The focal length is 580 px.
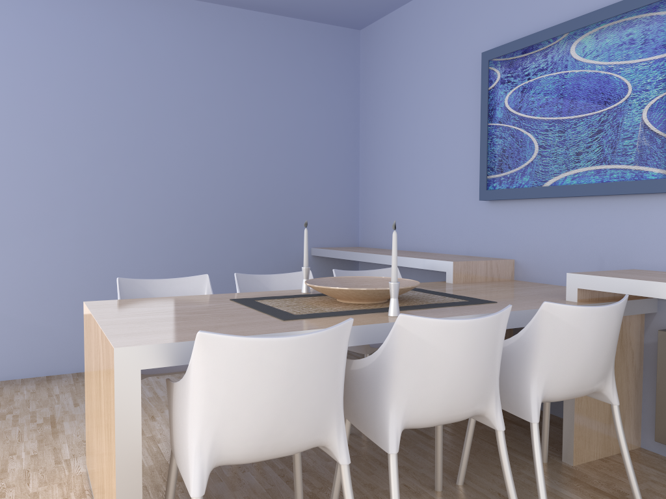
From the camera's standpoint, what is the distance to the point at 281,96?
15.2ft

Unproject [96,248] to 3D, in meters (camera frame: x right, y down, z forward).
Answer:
(-1.65, -0.01, 4.04)

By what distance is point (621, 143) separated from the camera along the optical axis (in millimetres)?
2704

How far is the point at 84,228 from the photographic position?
3.99m

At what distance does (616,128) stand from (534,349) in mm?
1333

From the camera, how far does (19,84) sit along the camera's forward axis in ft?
12.4

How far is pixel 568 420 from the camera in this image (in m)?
2.52

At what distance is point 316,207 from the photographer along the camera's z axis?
481 centimetres

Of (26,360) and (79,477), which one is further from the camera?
(26,360)

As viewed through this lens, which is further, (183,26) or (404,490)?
(183,26)

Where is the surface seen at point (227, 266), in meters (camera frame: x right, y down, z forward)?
(-0.82, 0.13, 4.48)

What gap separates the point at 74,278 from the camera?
3.98 metres

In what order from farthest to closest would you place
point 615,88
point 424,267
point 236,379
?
point 424,267, point 615,88, point 236,379

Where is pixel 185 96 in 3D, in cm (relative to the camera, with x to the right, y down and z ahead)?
(-109, -114, 427)

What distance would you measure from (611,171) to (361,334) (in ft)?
5.36

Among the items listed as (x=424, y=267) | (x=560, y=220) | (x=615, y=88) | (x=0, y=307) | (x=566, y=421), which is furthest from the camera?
(x=0, y=307)

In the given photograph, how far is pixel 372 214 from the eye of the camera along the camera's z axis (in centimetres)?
481

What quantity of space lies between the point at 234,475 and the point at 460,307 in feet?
3.83

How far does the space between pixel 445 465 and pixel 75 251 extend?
285 cm

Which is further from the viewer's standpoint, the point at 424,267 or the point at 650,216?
the point at 424,267

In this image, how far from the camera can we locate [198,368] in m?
1.44

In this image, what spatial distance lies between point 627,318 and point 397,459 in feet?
4.91

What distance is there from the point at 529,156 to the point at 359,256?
139 cm
